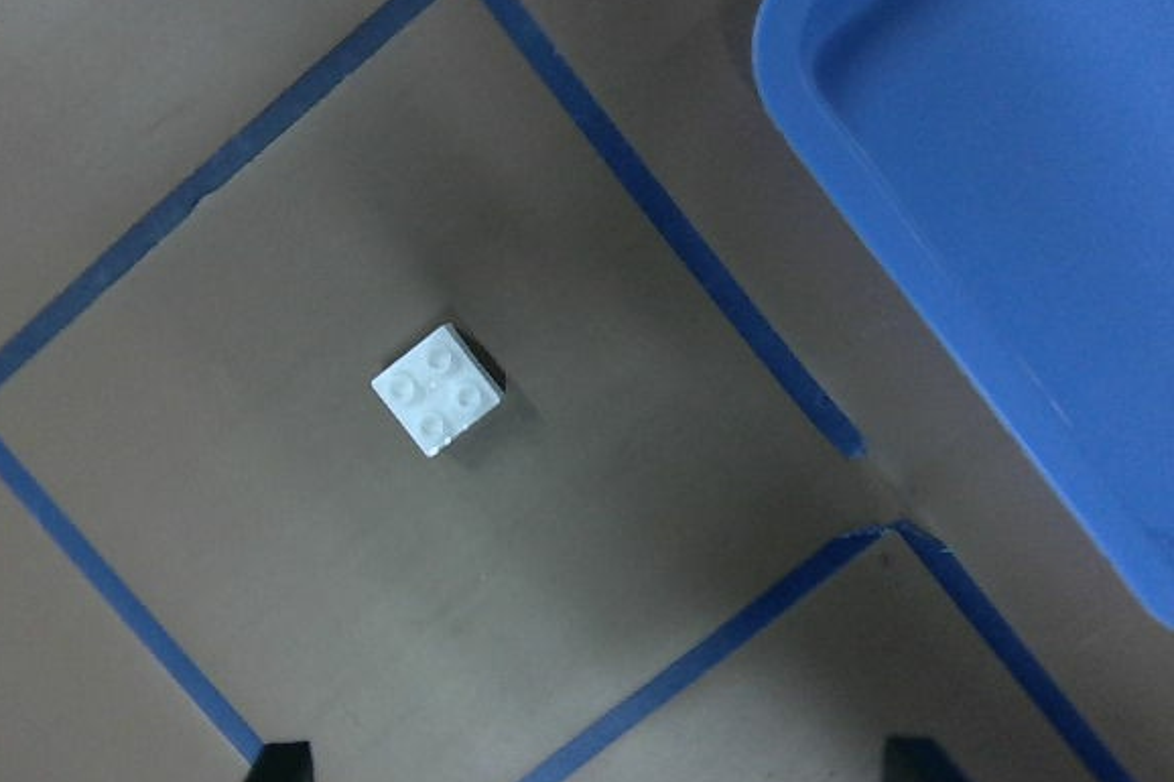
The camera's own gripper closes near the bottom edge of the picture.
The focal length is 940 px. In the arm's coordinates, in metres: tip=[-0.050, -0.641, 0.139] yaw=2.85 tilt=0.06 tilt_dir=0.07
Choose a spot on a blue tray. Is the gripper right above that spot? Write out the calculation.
Blue tray: pixel (967, 76)
Spot straight below the gripper: (594, 533)
Error right in the picture ≈ 0.111 m
Error up in the picture ≈ 0.141 m
Picture right, in the arm's axes = (cos(yaw), sin(yaw)) = (cos(2.85), sin(2.85)) = (-0.958, 0.287)
Picture up, in the arm's axes = (-sin(yaw), cos(yaw)) = (-0.287, -0.958)
Move = error right · picture right + error up · picture up = 0.111 · (-0.958, 0.287) + 0.141 · (-0.287, -0.958) = (-0.147, -0.103) m
New position = tip + move = (-0.050, -0.641) + (-0.147, -0.103) = (-0.197, -0.744) m
Length of the move = √((-0.147)² + (-0.103)²) = 0.179 m
Lined up (within 0.02 m)? 0.179 ≥ 0.02, so no
